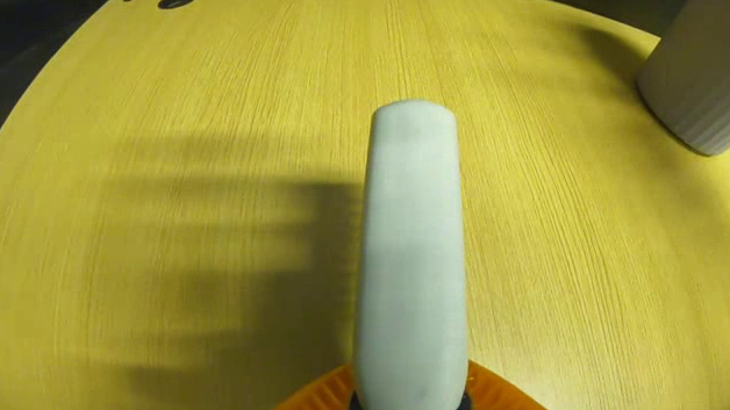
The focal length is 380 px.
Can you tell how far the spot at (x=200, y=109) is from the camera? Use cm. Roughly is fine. Roughly 29 centimetres.
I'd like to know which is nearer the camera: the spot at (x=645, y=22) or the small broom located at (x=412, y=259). The small broom located at (x=412, y=259).
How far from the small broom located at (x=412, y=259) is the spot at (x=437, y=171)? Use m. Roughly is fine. Roughly 0.04 metres.
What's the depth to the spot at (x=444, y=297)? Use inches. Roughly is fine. Roughly 4 inches.
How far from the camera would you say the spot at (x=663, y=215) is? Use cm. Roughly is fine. Roughly 28 centimetres.
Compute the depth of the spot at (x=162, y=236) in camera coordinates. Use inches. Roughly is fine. Roughly 9 inches.
